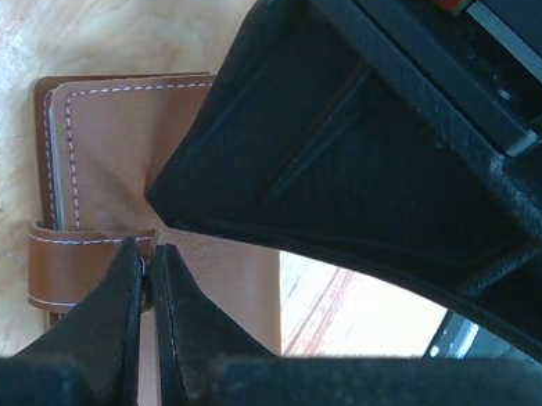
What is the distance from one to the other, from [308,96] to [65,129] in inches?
2.51

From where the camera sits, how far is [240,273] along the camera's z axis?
0.178 m

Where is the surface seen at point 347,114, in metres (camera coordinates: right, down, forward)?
(0.014, -0.017, 0.119)

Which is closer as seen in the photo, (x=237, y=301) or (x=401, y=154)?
(x=401, y=154)

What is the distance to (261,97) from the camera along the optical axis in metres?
0.133

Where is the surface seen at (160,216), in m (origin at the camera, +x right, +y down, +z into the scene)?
(-0.030, 0.004, 0.162)

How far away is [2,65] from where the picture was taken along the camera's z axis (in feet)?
0.497

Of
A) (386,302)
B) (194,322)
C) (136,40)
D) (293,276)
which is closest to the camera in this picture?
(194,322)

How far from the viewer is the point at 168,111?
0.160 metres

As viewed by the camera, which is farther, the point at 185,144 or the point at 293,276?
the point at 293,276

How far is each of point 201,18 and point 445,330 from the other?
0.580 ft

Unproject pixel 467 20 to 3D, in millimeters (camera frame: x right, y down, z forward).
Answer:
(32, -31, 107)

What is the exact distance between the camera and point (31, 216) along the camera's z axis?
0.535 ft

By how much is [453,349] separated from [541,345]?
0.191 m

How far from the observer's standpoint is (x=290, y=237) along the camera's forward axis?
137 mm

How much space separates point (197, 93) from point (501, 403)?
0.452 feet

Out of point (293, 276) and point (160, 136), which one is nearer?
point (160, 136)

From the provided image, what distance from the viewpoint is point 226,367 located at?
0.113ft

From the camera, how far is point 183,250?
0.167 meters

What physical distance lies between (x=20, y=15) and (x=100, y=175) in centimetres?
4.9

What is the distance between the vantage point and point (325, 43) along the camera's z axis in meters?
0.120

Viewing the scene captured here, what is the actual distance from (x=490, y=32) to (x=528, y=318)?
4.7 centimetres

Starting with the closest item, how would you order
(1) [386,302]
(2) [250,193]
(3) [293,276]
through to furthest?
(2) [250,193] < (3) [293,276] < (1) [386,302]
